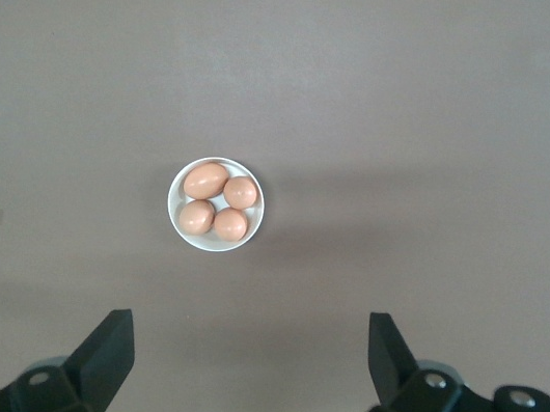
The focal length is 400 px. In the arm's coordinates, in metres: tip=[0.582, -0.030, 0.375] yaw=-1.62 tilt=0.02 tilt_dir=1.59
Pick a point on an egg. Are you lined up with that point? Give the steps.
Egg: pixel (207, 180)
Going straight down, the gripper lands at: (276, 187)
Error right in the image ≈ -0.084 m
Error up in the image ≈ 0.017 m
Image right, in the arm's axes = (cos(yaw), sin(yaw)) = (cos(-1.62), sin(-1.62)) = (-0.049, -0.999)
Image up, in the arm's axes = (-sin(yaw), cos(yaw)) = (0.999, -0.049)
Move = error right * image right + error up * image up = -0.084 * (-0.049, -0.999) + 0.017 * (0.999, -0.049) = (0.021, 0.083) m
Goal = tip + move = (0.582, -0.030) + (0.021, 0.083) = (0.603, 0.053) m
Distance to move = sqrt(0.021^2 + 0.083^2) = 0.086 m
Lined up (within 0.02 m)? 0.086 >= 0.02, so no
